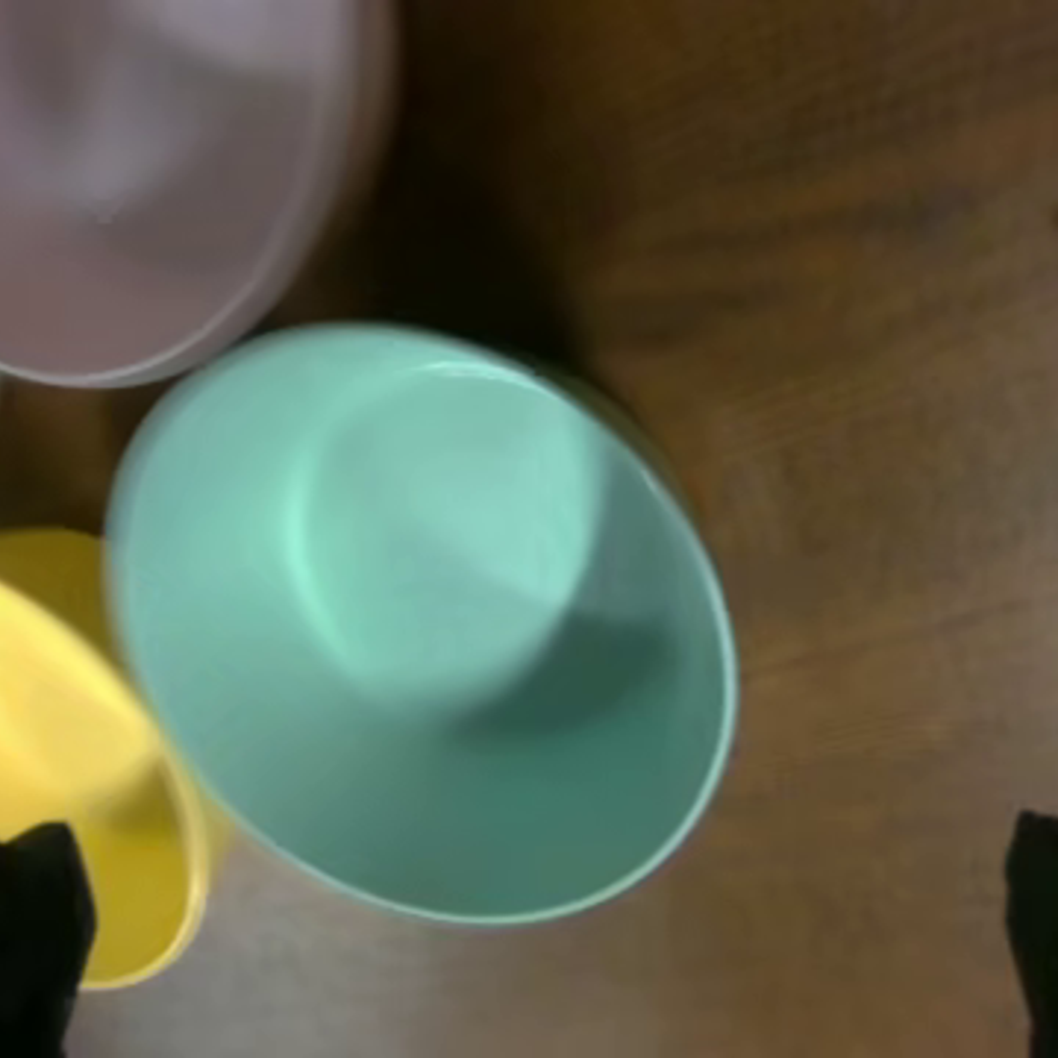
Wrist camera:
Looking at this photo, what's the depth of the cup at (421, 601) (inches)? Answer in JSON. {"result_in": 8.7}
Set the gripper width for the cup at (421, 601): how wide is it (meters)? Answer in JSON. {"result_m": 0.122}
